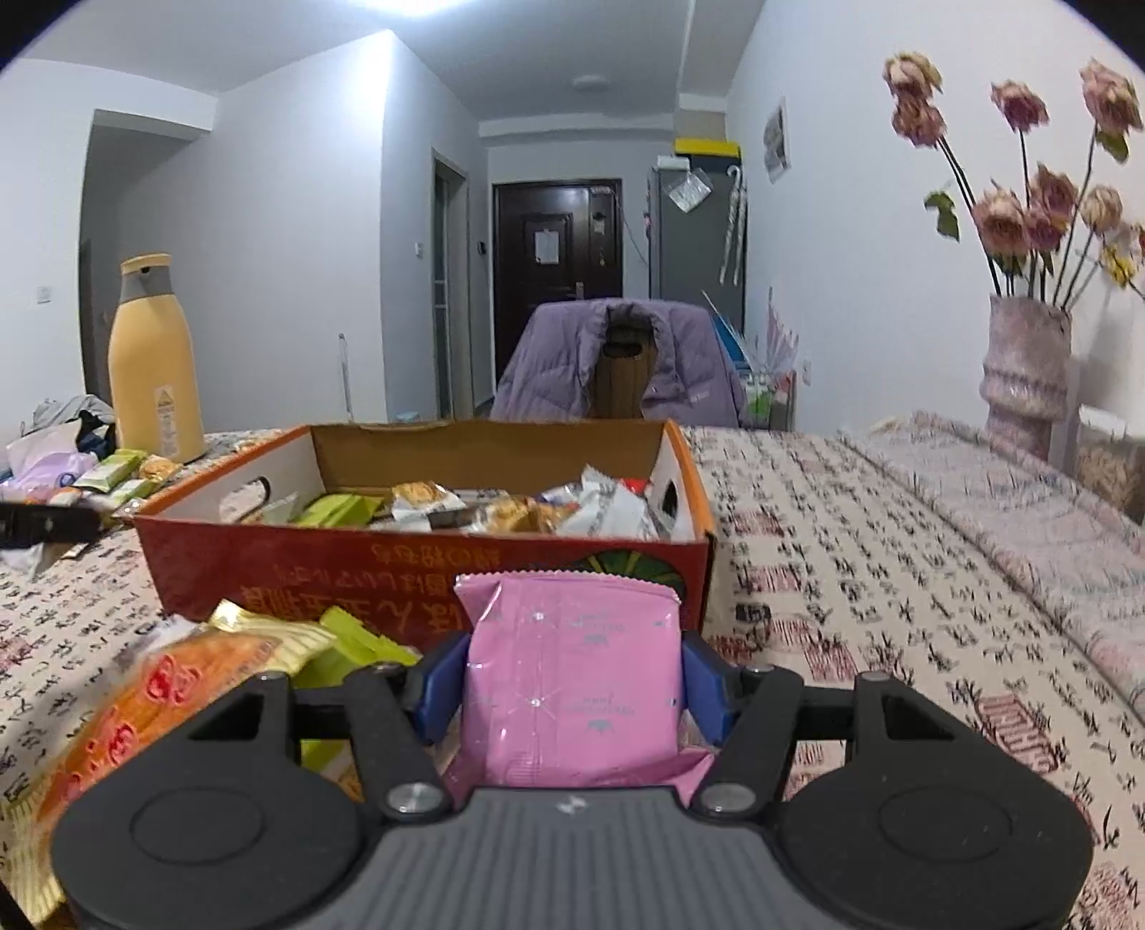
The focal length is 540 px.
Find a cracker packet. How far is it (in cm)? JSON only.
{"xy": [177, 679], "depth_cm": 14.3}
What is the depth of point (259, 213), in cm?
232.0
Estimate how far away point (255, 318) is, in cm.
256.2
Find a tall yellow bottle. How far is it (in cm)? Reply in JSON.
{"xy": [149, 350], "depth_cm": 50.9}
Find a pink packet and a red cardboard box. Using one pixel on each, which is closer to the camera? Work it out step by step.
Pink packet: pixel (574, 676), depth ≈ 12.0 cm
Red cardboard box: pixel (391, 579), depth ≈ 22.6 cm
Comparison: 12.0 < 22.6
Answer: pink packet
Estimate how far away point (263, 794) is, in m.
0.050
